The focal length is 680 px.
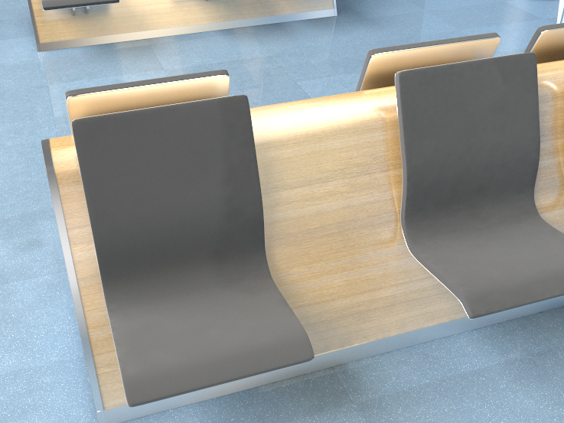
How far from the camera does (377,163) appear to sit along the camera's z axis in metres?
2.16

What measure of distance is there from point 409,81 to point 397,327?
823 mm

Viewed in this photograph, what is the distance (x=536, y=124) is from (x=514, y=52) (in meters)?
2.69

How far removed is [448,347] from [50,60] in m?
3.45

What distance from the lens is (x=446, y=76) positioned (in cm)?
210

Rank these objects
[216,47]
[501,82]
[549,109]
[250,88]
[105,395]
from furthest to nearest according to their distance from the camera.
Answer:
[216,47] → [250,88] → [549,109] → [501,82] → [105,395]

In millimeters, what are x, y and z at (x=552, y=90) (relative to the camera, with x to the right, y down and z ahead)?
(911, -407, 2315)

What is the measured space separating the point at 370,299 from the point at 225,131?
2.52 ft

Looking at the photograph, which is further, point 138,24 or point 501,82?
point 138,24

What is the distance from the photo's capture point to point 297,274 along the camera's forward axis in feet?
7.05

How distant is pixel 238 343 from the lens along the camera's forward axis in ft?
5.82

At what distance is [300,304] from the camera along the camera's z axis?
7.13ft

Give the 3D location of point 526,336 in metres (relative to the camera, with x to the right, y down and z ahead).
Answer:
(0.85, 0.44, 2.38)

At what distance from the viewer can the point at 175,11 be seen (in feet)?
16.3

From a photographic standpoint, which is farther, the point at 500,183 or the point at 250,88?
the point at 250,88

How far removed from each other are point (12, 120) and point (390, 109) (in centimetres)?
251

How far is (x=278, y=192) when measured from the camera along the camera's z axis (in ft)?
6.80

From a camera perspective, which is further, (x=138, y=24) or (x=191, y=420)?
(x=138, y=24)

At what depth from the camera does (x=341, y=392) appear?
2.17m

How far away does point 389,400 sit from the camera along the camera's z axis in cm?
214

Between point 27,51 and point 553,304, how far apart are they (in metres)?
3.85

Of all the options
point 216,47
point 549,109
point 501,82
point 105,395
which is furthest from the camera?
point 216,47

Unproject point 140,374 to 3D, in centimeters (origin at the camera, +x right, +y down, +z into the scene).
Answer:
(-35, 41, 168)
